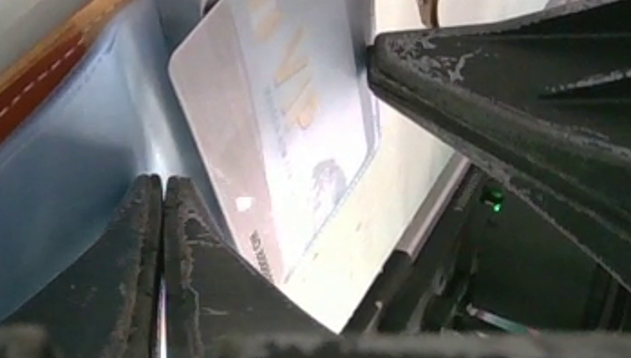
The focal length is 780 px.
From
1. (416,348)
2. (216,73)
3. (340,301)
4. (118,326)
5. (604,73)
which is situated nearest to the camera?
(416,348)

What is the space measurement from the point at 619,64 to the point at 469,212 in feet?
0.723

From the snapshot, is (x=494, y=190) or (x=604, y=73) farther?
(x=494, y=190)

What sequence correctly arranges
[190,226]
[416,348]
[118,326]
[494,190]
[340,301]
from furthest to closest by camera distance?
1. [494,190]
2. [340,301]
3. [190,226]
4. [118,326]
5. [416,348]

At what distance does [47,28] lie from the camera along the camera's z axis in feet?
0.386

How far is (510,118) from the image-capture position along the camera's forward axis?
174 millimetres

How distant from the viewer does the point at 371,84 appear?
19.5 cm

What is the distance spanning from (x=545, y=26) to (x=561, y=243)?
0.713 ft

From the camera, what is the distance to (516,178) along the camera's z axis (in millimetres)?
181

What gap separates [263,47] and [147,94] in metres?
0.029

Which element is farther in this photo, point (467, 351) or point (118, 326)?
point (118, 326)

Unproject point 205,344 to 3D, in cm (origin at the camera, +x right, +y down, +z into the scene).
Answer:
(-1.1, 1.5, 7.4)

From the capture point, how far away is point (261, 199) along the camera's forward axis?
0.557 ft

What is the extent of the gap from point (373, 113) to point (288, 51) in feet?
0.178

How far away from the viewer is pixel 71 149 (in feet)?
0.401

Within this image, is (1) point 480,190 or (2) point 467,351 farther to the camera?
(1) point 480,190

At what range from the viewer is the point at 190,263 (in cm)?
9.8

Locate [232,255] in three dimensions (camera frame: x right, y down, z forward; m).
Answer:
(-0.011, 0.010, 0.103)

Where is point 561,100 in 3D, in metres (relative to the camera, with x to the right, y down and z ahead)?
(0.052, -0.018, 0.179)

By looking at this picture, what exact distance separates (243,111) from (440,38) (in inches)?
2.40

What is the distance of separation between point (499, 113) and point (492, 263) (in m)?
0.232

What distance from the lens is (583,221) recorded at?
177 mm

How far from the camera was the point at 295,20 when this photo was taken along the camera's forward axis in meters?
0.161
